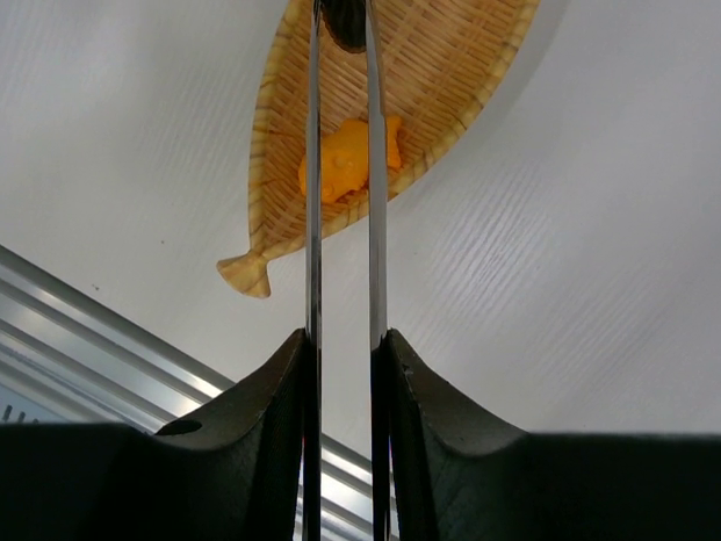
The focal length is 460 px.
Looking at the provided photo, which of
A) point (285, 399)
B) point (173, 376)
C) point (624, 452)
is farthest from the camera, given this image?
point (173, 376)

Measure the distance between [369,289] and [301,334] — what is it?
0.519 feet

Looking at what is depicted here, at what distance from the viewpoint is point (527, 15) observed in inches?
8.32

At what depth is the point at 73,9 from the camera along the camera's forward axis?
0.26 meters

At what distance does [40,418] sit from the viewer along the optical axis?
1.120ft

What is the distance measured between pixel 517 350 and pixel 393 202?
12.6 centimetres

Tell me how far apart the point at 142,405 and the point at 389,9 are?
0.31 m

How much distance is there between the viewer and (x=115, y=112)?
271 mm

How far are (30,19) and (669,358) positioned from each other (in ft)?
1.44

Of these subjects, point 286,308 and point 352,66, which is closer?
point 352,66

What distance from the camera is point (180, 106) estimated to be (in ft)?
0.88

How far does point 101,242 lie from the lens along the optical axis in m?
0.30

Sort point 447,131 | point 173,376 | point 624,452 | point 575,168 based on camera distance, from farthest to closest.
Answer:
1. point 173,376
2. point 575,168
3. point 447,131
4. point 624,452

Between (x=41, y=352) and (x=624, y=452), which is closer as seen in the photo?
(x=624, y=452)

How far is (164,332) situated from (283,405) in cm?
25.8

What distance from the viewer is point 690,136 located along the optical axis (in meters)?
0.25

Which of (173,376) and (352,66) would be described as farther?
(173,376)

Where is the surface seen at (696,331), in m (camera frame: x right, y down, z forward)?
(0.210, 0.038, 0.283)

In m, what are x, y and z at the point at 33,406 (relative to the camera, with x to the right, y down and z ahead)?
(-0.249, 0.104, 0.339)

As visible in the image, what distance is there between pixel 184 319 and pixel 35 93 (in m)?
0.16

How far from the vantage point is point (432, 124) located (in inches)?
9.43

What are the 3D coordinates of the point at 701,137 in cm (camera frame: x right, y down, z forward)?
(18.8, -7.3, 25.0)

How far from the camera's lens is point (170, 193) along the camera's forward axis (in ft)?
0.93
